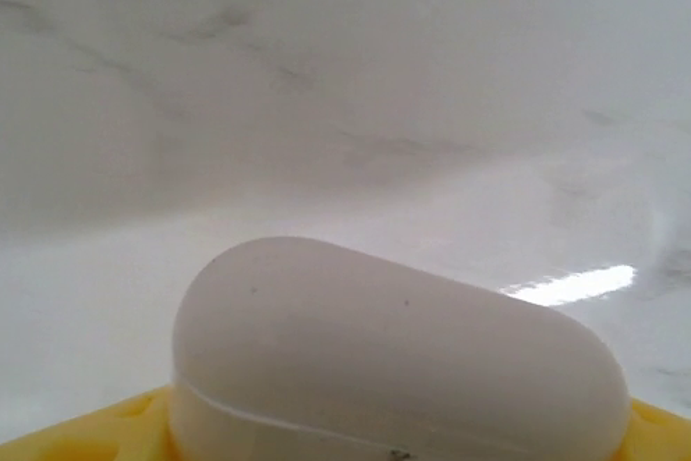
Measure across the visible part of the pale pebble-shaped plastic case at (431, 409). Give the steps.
True span ~ 5.8 cm
Endpoints: (174, 345), (612, 455)
Span in pixels = sqrt((612 - 174)**2 + (455 - 345)**2) = 452 px
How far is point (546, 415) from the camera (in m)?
0.067
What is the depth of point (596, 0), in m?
0.119
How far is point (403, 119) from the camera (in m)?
0.122
